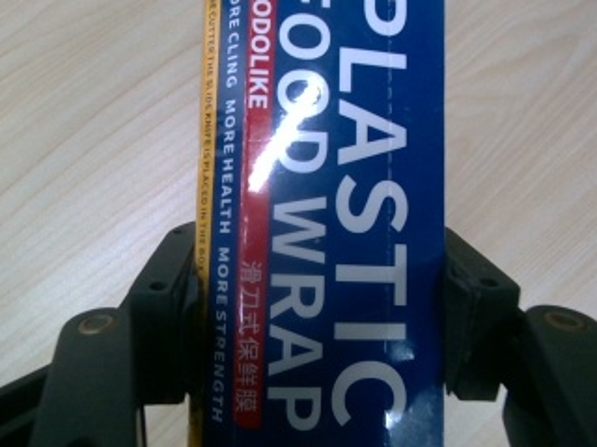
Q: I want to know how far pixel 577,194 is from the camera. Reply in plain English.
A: From the viewpoint of this photo, pixel 577,194 is 24 centimeters away.
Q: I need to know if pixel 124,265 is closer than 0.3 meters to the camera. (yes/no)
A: yes
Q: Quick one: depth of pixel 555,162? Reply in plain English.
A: Pixel 555,162 is at a depth of 24 centimeters.
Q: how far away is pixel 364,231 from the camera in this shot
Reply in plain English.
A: Pixel 364,231 lies at roughly 8 centimeters from the camera.
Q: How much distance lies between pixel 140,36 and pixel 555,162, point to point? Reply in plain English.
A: Measured point to point, pixel 140,36 and pixel 555,162 are 24 centimeters apart.
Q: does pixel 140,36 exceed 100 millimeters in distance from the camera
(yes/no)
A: yes
